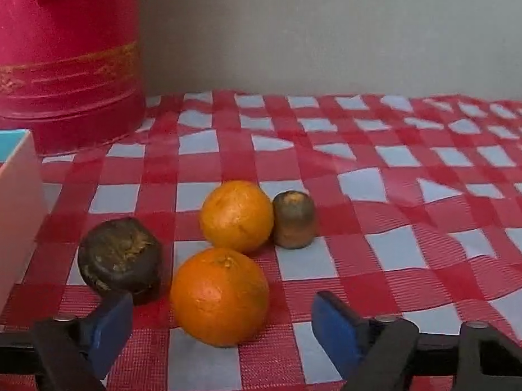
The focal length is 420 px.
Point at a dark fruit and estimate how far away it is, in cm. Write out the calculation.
Position in the image: (118, 256)
Edge pixels: (77, 255), (161, 263)
Size in the image = sqrt((161 - 77)^2 + (263 - 255)^2) = 84 px
Real size: about 4.0 cm
Distance = focal length * real size / size in the image = 420 * 4.0 / 84 = 20.0 cm
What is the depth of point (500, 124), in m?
0.396
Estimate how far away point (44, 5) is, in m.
0.258
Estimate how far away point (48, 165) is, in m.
0.298
